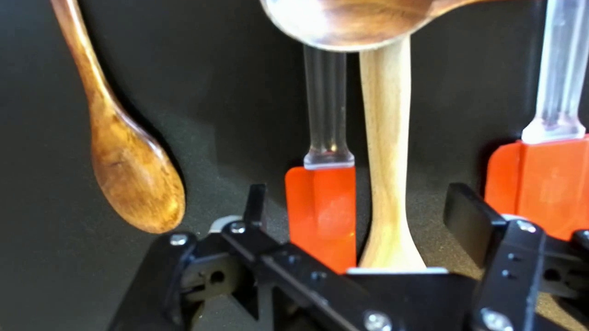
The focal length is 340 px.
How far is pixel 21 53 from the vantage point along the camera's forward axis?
0.528 ft

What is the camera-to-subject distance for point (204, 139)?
17.4 cm

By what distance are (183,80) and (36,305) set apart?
7.11 inches

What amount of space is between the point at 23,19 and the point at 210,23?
8.7 cm

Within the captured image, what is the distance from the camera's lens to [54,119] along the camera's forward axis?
0.172 metres

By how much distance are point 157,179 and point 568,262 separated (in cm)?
17.1

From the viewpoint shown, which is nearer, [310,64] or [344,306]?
[344,306]

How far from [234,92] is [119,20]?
6.0 cm

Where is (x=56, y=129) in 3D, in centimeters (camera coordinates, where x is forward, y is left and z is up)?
(17.4, 12.4, 1.9)

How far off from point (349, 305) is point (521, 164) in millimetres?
143

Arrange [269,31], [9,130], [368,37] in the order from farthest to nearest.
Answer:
[9,130] → [269,31] → [368,37]

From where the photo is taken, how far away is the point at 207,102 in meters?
0.167

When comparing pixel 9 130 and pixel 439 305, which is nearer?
pixel 439 305

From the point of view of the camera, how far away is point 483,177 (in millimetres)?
178

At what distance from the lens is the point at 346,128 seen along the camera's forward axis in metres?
0.170

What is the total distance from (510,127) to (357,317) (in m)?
0.145

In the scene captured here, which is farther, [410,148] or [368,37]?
[410,148]

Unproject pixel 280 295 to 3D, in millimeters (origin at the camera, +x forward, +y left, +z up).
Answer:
(90, 4, -35)

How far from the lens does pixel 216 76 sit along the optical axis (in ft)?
0.533

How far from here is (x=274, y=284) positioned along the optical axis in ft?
0.291

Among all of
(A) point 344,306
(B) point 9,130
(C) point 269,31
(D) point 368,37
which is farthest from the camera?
(B) point 9,130

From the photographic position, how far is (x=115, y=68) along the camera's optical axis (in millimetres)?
162

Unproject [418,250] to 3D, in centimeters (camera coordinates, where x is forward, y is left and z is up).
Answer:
(19.6, -7.1, -4.9)
